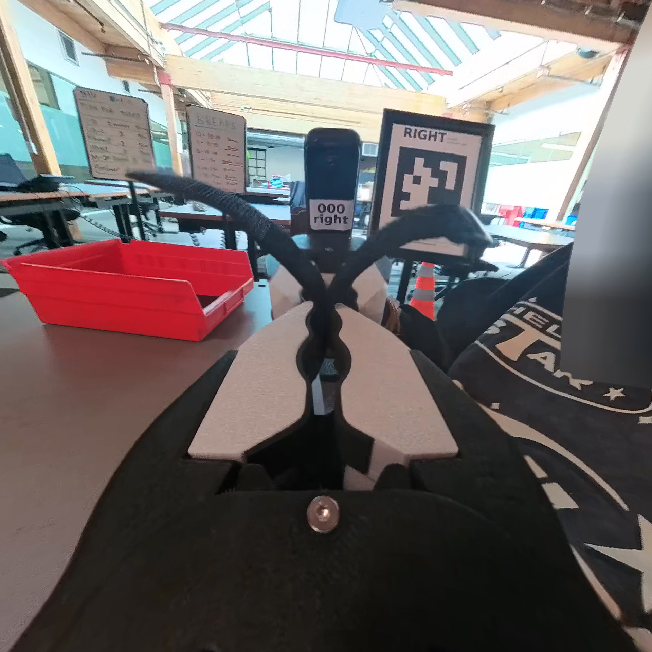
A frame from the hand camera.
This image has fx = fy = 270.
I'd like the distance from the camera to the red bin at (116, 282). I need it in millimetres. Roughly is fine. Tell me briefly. Approximately 378 mm.
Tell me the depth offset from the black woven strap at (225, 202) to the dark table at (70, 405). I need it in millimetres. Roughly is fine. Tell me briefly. Just about 194 mm.
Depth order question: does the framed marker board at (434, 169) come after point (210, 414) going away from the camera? yes
